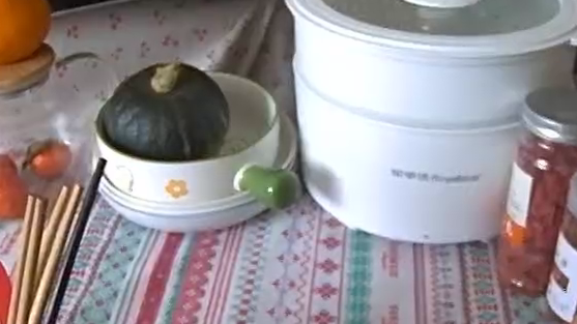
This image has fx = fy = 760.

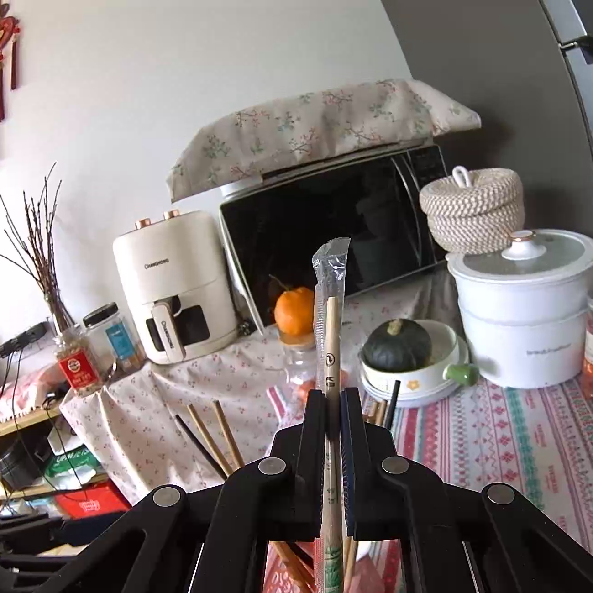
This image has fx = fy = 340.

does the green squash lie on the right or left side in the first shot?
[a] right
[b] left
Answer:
b
